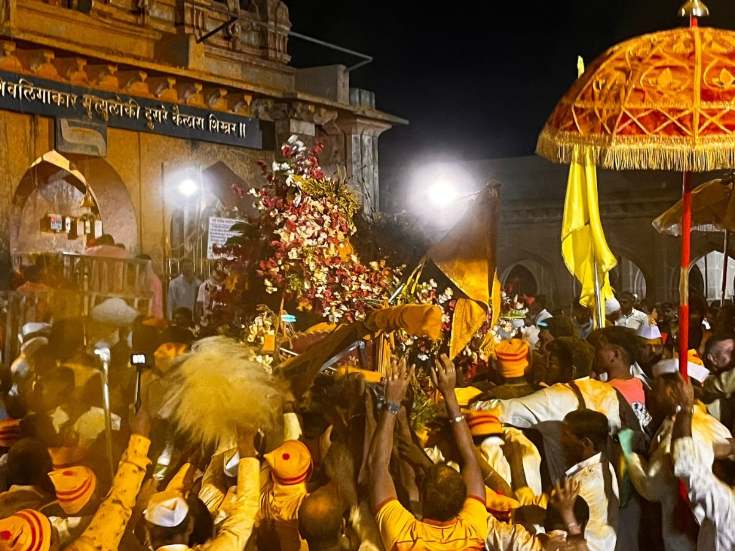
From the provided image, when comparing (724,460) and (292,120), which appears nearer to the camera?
(724,460)

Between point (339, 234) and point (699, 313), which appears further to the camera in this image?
point (699, 313)

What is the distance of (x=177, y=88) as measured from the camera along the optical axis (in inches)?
556

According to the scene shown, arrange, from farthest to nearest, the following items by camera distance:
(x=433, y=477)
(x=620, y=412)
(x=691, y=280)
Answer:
(x=691, y=280)
(x=620, y=412)
(x=433, y=477)

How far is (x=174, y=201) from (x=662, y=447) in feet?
35.8

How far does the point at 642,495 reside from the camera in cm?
493

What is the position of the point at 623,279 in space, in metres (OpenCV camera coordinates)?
(5.70, 0.09, 21.44)

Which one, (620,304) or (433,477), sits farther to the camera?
(620,304)

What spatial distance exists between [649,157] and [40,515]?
3.43 metres

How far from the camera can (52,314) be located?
8.59 m

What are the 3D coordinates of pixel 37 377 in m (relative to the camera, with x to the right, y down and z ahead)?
(-2.10, 0.65, 6.13)

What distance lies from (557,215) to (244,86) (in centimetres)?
881

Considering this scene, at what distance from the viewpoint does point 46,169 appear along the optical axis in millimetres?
14055

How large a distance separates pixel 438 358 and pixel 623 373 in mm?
1077

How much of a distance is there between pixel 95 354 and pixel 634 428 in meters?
3.42

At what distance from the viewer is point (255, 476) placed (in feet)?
15.5

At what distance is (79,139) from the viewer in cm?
1287

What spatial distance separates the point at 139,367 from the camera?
5766 mm

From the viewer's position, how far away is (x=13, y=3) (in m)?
11.8

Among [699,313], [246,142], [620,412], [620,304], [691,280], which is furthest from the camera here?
[691,280]

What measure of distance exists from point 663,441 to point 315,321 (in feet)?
7.68

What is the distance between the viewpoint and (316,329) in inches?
237

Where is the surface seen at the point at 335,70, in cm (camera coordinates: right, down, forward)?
(-54, -343, 1611)
